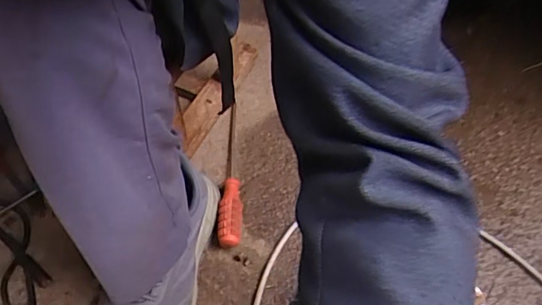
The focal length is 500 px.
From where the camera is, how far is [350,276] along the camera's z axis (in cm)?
25.1

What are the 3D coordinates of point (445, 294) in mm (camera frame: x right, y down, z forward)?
(85, 69, 246)

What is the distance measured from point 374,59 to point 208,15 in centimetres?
29.8

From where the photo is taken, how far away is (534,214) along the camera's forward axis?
635 millimetres

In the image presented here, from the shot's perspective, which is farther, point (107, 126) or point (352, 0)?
point (107, 126)

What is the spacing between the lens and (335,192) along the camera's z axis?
0.912 ft

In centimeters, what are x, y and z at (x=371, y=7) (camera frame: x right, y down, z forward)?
(4.8, -6.9, 24.3)

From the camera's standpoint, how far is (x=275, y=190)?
67.3cm

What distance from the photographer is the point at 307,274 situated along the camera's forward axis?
11.16 inches

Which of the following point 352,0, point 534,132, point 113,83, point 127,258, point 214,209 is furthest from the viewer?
point 534,132

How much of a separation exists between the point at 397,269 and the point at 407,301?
0.053 ft

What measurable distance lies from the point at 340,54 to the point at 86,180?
0.196 m

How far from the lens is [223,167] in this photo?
69.9 cm

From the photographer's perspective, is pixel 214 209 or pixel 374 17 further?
pixel 214 209

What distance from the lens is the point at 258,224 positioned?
2.122 ft

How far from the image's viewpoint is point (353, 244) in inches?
10.32

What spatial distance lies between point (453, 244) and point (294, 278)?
36.2 cm

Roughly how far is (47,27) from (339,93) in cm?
15.4

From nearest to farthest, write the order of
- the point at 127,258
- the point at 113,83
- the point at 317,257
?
the point at 317,257
the point at 113,83
the point at 127,258

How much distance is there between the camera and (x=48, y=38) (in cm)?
26.2

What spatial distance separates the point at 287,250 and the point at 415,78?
0.410 meters

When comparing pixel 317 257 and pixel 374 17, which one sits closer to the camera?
pixel 374 17

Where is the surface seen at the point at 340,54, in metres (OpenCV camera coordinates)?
(0.034, -0.048, 0.251)
